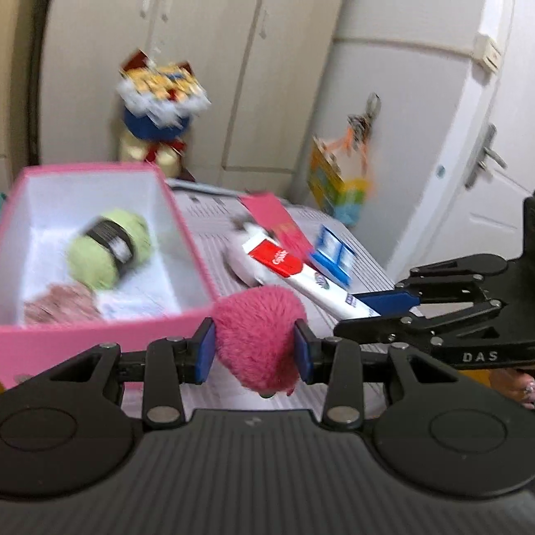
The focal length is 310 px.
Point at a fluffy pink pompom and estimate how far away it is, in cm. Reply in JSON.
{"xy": [258, 336], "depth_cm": 14.6}
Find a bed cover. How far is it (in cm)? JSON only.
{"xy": [215, 247], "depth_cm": 48.4}
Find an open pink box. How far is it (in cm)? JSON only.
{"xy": [83, 336], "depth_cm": 18.8}
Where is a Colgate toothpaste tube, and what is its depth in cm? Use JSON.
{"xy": [305, 278], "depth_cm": 20.1}
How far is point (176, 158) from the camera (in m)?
0.874
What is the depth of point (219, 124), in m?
1.071
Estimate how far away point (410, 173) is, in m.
0.787
